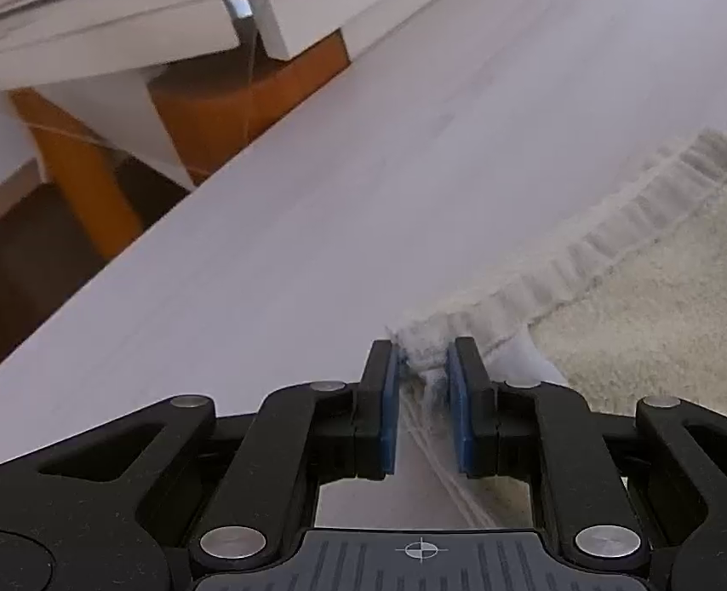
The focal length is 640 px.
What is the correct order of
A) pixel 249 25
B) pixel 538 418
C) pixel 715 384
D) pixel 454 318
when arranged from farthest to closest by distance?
pixel 249 25
pixel 454 318
pixel 715 384
pixel 538 418

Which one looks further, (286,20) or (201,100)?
(201,100)

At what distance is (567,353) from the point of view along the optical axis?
0.555 ft

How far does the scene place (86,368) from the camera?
0.225m

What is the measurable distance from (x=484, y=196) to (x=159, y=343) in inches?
5.14

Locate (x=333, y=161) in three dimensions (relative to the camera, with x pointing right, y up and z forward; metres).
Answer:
(-0.013, 0.057, 0.268)

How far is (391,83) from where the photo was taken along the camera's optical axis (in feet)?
0.980

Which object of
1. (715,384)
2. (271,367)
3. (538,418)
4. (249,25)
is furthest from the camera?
(249,25)

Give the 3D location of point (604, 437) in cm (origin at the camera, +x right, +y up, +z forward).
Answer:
(3.6, -2.2, 9.1)

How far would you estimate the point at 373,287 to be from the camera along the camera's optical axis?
21.5 cm

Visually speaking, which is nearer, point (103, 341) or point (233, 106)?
point (103, 341)

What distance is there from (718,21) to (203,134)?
274 mm

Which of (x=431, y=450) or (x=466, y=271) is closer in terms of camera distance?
(x=431, y=450)

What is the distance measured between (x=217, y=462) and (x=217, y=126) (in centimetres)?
24.4

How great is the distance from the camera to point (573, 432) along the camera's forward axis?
9.1cm

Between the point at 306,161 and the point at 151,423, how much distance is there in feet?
0.643

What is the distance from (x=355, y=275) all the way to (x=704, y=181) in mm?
128

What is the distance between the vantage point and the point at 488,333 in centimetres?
17.8

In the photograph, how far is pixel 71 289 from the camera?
53.71 inches

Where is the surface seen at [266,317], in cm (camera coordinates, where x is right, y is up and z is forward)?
(-3.4, -0.8, 21.9)

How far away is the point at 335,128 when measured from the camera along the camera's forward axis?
0.284 metres

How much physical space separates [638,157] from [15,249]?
1.669 meters

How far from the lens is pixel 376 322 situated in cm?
20.5
